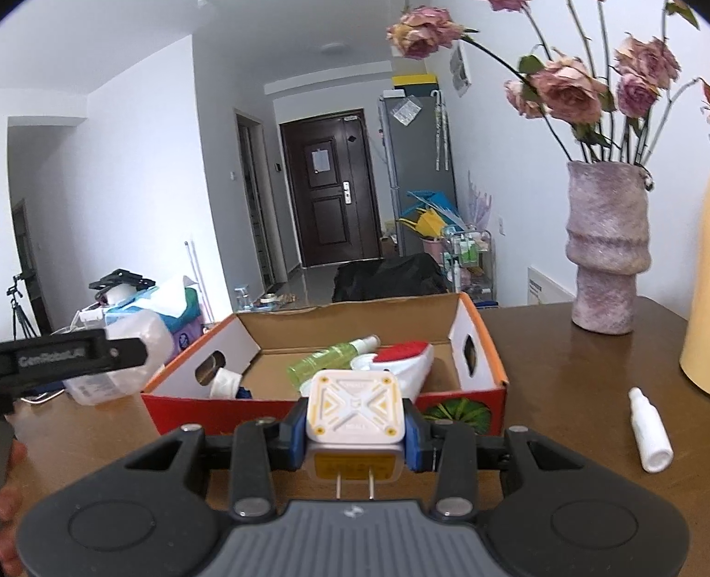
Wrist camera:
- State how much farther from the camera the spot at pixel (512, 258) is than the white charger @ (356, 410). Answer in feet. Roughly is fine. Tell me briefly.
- About 5 feet further away.
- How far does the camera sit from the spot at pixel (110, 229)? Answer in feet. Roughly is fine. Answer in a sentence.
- The depth is 9 feet.
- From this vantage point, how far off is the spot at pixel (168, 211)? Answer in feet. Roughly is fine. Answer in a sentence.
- The spot at pixel (168, 211) sits about 9 feet away.
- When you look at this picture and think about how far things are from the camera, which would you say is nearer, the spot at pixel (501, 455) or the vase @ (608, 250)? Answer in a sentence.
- The nearer one is the spot at pixel (501, 455).
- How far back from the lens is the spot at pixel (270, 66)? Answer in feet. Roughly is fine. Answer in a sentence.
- The spot at pixel (270, 66) sits about 11 feet away.
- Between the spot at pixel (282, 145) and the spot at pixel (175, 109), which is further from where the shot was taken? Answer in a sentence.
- It would be the spot at pixel (282, 145).
